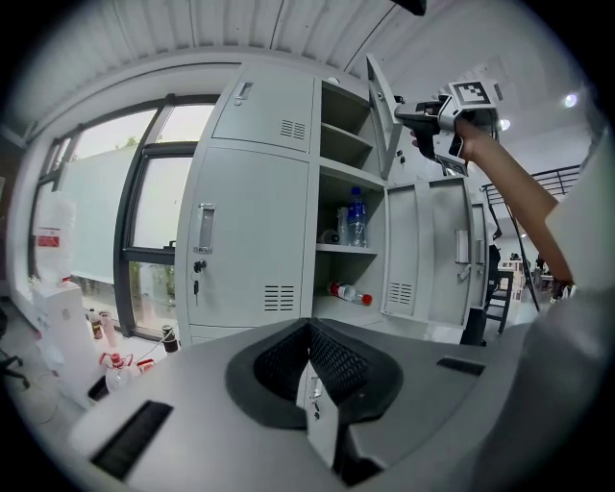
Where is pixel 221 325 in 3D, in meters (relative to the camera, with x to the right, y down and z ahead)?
(-0.192, 0.175, 0.277)

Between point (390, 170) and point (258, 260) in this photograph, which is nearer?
point (258, 260)

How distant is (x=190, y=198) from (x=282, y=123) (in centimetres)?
31.6

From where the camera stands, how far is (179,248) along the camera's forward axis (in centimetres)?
25.4

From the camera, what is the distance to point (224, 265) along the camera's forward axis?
28.6 cm

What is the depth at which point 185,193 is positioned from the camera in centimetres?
25.9

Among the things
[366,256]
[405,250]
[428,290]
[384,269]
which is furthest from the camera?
[366,256]

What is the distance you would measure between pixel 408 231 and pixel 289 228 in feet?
1.169

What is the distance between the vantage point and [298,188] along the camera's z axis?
34.3 centimetres

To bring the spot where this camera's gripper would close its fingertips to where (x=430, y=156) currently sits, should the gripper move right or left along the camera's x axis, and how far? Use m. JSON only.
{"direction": "right", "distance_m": 0.244}

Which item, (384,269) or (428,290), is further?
(384,269)

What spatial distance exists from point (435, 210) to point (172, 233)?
1.425 meters

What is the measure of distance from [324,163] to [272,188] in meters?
0.167

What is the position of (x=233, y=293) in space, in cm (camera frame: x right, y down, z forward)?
(-16.0, 10.0, 28.9)

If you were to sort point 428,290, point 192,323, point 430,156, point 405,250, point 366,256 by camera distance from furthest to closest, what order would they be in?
1. point 366,256
2. point 405,250
3. point 428,290
4. point 192,323
5. point 430,156

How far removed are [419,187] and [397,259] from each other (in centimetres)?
23.5

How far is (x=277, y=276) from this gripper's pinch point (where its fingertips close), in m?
0.225

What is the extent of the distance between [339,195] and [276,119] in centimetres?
35.8

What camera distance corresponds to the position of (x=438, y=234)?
0.325 m

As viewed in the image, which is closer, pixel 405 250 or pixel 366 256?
pixel 405 250

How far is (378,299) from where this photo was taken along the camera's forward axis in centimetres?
46.1

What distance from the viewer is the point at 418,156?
357 mm

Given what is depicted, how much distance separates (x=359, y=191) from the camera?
51.9 cm

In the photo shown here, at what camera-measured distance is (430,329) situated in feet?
1.638

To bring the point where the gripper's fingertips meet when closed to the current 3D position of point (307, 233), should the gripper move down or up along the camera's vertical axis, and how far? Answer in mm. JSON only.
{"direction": "up", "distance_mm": 87}

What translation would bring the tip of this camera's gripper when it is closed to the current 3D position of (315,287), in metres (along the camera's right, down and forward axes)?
(0.041, 0.162, 0.649)

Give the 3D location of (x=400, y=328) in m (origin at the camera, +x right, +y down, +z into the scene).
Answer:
(0.356, 0.307, 0.454)
